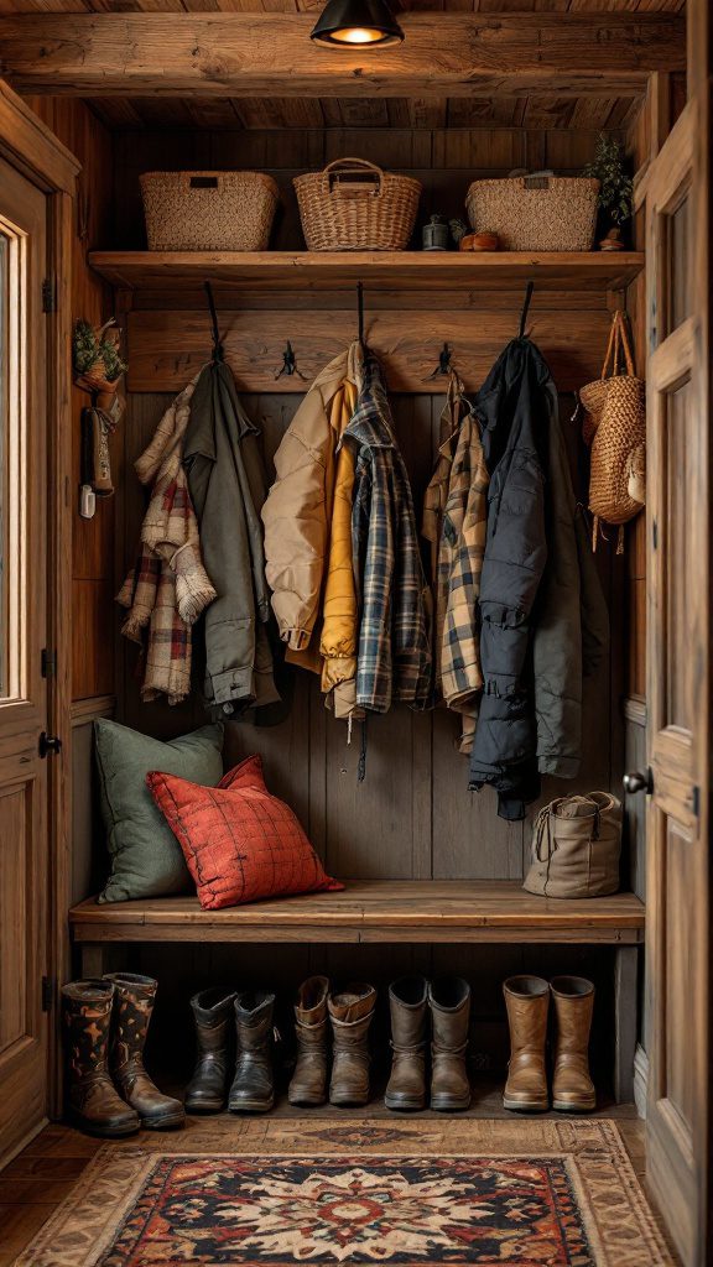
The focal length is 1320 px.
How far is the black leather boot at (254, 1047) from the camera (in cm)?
348.9
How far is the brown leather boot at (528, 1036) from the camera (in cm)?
347.5
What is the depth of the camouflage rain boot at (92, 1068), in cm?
328.9
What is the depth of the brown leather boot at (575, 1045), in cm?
348.2
